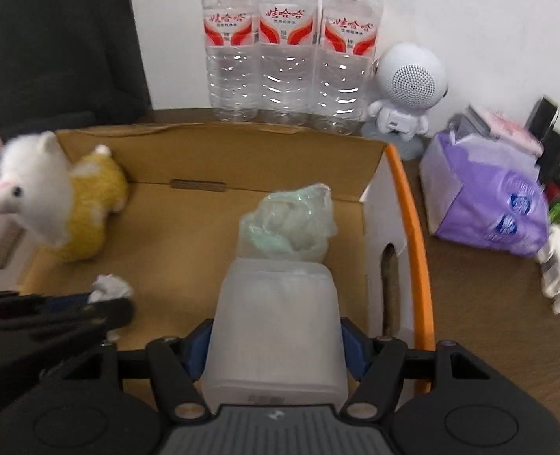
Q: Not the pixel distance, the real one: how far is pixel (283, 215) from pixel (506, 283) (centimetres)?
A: 22.1 centimeters
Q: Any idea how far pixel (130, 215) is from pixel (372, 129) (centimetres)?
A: 28.4 centimeters
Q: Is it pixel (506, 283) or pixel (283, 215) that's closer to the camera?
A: pixel (283, 215)
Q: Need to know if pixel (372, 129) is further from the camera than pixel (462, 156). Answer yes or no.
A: yes
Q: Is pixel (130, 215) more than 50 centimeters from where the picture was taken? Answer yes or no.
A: no
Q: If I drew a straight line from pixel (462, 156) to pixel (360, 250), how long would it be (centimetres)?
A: 12.6 centimeters
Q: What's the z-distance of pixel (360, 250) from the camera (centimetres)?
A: 22.5 centimeters
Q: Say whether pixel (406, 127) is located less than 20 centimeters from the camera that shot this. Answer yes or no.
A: no
